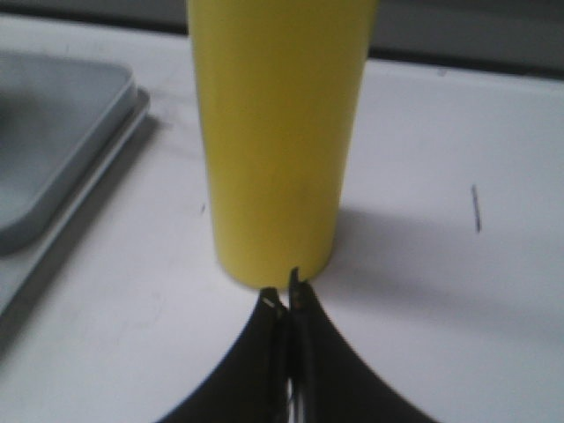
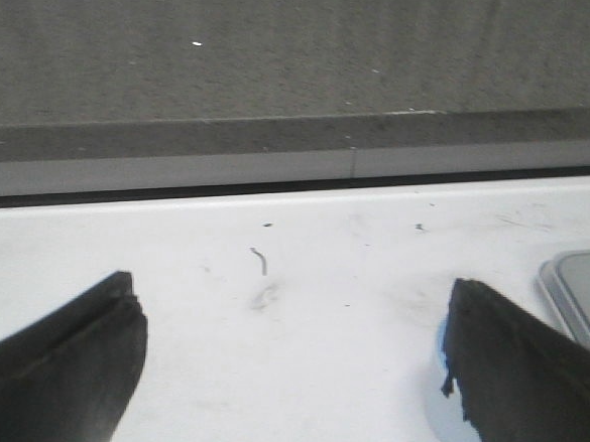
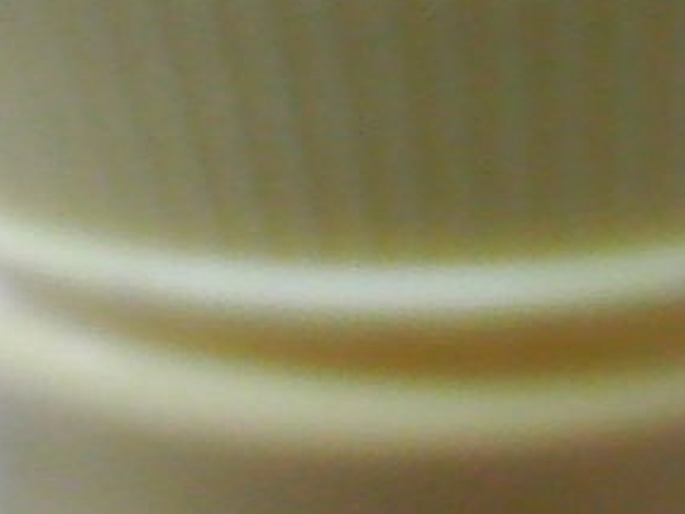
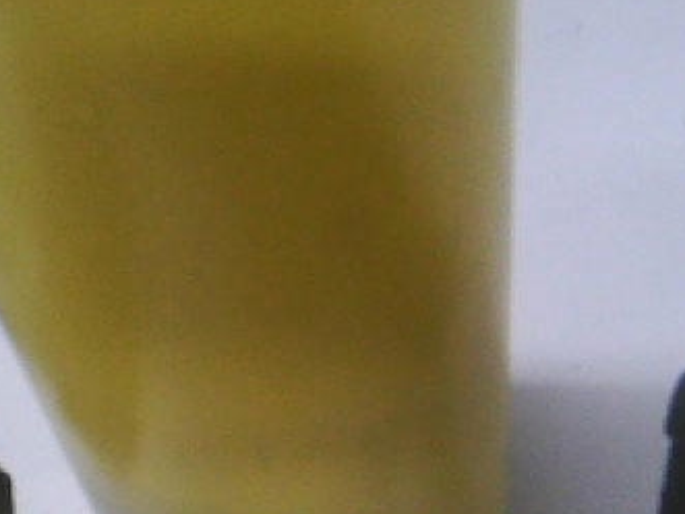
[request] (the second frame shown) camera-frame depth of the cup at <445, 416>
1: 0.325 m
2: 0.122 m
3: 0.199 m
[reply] 1
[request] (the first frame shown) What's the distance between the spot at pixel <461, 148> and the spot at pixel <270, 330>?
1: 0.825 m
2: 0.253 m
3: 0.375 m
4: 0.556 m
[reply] 2
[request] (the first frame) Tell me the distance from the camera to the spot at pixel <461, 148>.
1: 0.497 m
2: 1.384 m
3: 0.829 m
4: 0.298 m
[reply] 4
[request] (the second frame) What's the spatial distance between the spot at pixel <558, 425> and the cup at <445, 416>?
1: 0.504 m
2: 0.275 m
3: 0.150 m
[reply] 2
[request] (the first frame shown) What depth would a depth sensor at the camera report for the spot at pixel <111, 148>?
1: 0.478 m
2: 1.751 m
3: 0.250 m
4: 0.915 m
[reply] 3
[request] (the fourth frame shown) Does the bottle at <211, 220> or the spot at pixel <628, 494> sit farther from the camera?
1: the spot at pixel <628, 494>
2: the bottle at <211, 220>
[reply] 1
